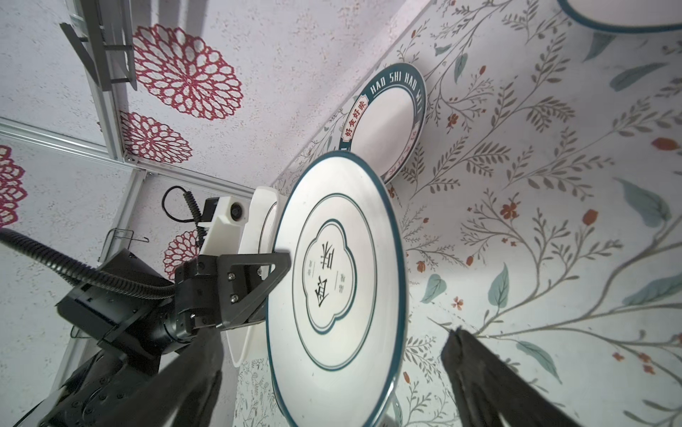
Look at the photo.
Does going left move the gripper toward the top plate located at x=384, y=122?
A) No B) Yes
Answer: A) No
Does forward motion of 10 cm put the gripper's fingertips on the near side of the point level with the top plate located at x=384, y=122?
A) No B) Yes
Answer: B) Yes
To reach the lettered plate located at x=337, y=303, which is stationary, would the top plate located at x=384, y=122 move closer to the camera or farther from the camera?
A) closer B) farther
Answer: A) closer
